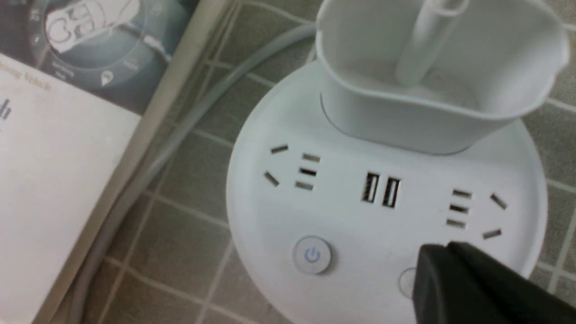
Query: Measure how far the blue-lit button near (312, 255) and point (104, 16) are from each other. (Unit: centimeters) Format: JSON
Result: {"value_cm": 14.3}
Query: What's the distance from my viewpoint to point (428, 31)? (Unit: centimeters) Format: JSON
Result: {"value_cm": 13.1}
Query: Find the distance between the blue-lit button near (312, 255) and the camera. (Unit: centimeters) Format: JSON
Result: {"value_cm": 16.9}
Query: How far does point (219, 251) lie from the point of view of this shot? (Unit: centimeters) Format: JSON
Result: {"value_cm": 20.3}
Query: Distance, point (428, 31) to point (37, 267)? (Unit: centimeters) Format: JSON
Result: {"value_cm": 17.7}
